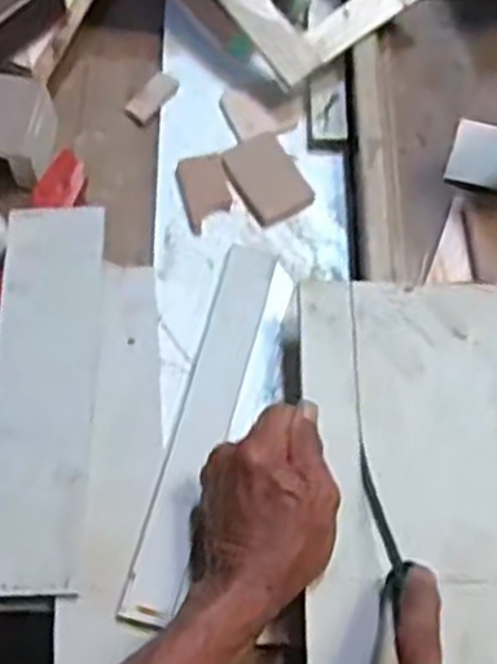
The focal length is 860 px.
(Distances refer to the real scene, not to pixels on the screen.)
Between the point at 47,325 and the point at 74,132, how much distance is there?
0.166 meters

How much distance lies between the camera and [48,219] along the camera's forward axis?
0.590 m

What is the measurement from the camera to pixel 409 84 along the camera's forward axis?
2.173 ft

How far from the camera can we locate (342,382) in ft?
1.703

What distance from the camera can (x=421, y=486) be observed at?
1.637 ft

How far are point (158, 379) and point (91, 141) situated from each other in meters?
0.201

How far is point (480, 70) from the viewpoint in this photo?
0.668 m

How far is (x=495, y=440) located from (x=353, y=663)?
156 millimetres

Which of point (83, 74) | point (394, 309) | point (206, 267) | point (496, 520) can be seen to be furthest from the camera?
point (83, 74)

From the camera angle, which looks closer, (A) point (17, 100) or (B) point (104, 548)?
(B) point (104, 548)

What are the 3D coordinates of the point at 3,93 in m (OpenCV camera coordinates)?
(-0.166, -0.161, 0.584)

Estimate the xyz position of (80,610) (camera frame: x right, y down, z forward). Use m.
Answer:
(-0.097, 0.162, 0.491)

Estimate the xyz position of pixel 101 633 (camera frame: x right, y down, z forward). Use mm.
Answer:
(-85, 174, 487)

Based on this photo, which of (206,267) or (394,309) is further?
(206,267)

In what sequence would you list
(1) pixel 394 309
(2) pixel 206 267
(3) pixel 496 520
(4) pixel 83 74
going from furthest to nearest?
(4) pixel 83 74 → (2) pixel 206 267 → (1) pixel 394 309 → (3) pixel 496 520

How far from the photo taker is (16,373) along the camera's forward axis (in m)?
0.548

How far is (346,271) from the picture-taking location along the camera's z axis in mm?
605

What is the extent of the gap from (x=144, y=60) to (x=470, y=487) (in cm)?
40.6

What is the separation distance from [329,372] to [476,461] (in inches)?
4.00

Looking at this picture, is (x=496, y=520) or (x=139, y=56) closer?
(x=496, y=520)

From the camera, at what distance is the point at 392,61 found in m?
0.666

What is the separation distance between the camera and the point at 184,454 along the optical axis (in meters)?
0.537

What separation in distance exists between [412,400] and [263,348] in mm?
109
